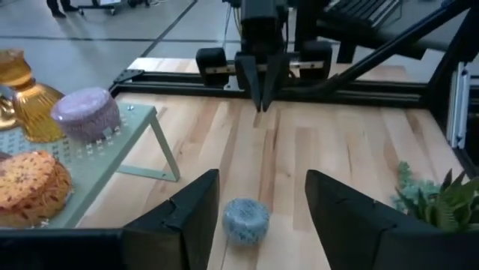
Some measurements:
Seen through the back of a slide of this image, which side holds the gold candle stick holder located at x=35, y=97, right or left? right
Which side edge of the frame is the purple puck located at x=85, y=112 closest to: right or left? left
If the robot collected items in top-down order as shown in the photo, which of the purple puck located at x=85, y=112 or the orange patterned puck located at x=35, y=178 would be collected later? the orange patterned puck
